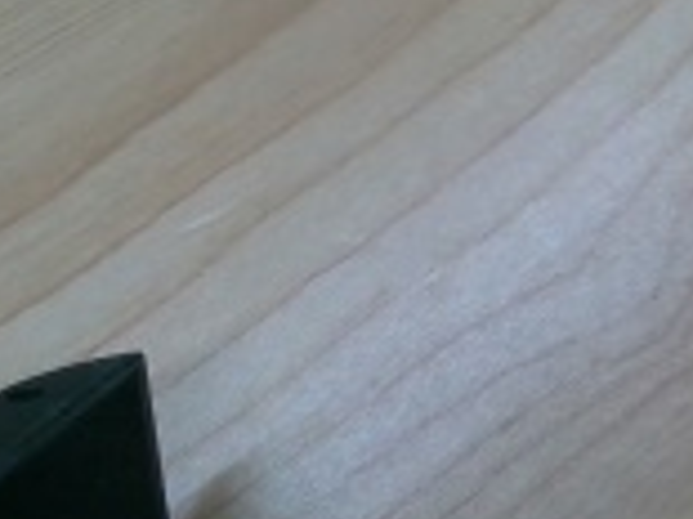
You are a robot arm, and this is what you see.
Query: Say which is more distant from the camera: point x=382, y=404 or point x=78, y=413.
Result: Point x=382, y=404 lies farther out.
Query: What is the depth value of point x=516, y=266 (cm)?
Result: It's 10.9 cm away.
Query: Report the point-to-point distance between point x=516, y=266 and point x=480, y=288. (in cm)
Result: Around 0.5 cm, point to point.
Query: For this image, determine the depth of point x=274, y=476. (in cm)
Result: Its depth is about 10.2 cm.
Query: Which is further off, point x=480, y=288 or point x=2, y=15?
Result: Looks like point x=2, y=15.
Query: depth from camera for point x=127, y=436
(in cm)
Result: 8.2 cm or so.
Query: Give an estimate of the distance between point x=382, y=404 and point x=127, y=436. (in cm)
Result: Estimated: 3.0 cm.
